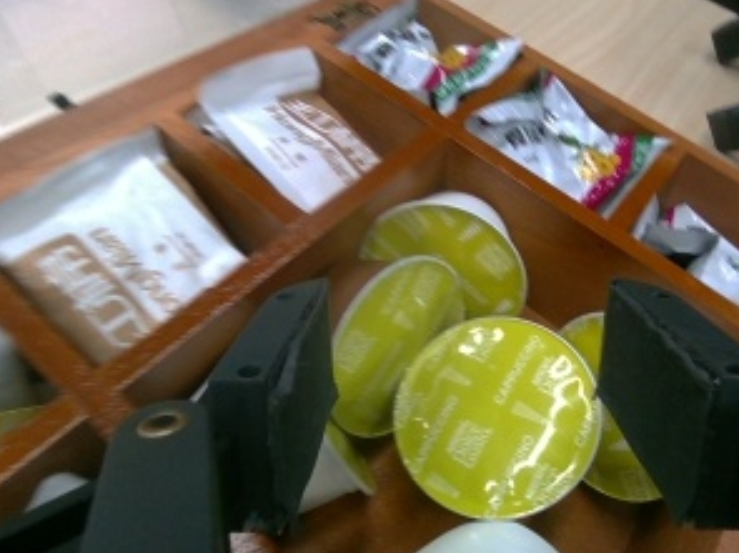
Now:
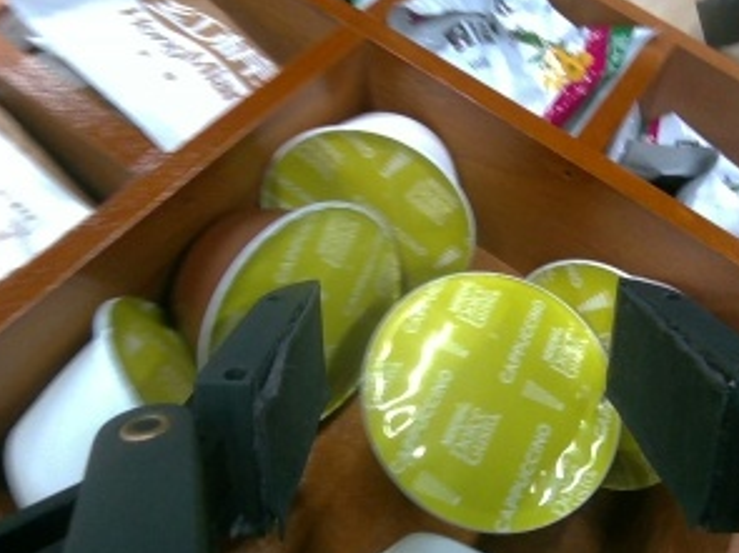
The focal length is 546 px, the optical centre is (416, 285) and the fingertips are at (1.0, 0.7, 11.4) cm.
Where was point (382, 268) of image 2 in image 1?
[453, 311]
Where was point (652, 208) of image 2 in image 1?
[665, 275]
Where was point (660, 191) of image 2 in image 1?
[672, 263]
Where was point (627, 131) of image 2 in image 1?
[647, 216]
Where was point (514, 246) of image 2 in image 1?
[554, 304]
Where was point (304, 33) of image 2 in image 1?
[399, 131]
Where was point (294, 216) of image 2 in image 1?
[400, 264]
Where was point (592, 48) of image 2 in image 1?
[620, 151]
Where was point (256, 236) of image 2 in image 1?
[373, 277]
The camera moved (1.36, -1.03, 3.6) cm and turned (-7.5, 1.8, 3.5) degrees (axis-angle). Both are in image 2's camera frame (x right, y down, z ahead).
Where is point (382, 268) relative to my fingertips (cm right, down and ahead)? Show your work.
Same point in image 1: (453, 311)
Lens distortion: small
With the camera's turn undone = (453, 311) rotated by (7.5, -1.8, -3.5) degrees = (435, 238)
Parallax in x = 435 - 382 = 53 px
Pixels from centre = 435 - 416 = 19 px
Depth = (focal length * move right - pixels from centre * move ahead) / parallax = (546 * 1.36 - 19 * 3.6) / 53 = (742.56 - 68.4) / 53 = 674.16 / 53 = 12.7 cm
Right of the camera = (x - centre x) * depth / focal length = (382 - 416) * 12.7 / 546 = -0.8 cm
Down from the camera = (y - centre y) * depth / focal length = (268 - 285) * 12.7 / 546 = -0.4 cm
From the fingertips = (right, down, depth) - fingertips = (-0.8, -0.4, 12.7) - (1.0, 0.7, 11.4) = (-1.8, -1.1, 1.3) cm
Would the fingertips close on that exact spot? no
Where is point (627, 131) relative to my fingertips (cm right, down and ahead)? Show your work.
Same point in image 1: (647, 216)
Lens distortion: small
With the camera's turn undone = (647, 216) rotated by (7.5, -1.8, -3.5) degrees = (626, 129)
Parallax in y = 129 - 131 = -2 px, too small to triangulate
Estimated depth ≈ 15.6 cm
Right of the camera = (x - centre x) * depth / focal length = (627 - 416) * 15.6 / 546 = 6.0 cm
Down from the camera = (y - centre y) * depth / focal length = (131 - 285) * 15.6 / 546 = -4.4 cm
From the fingertips = (right, down, depth) - fingertips = (6.0, -4.4, 15.6) - (1.0, 0.7, 11.4) = (5.0, -5.1, 4.2) cm
Would the fingertips close on that exact spot? no
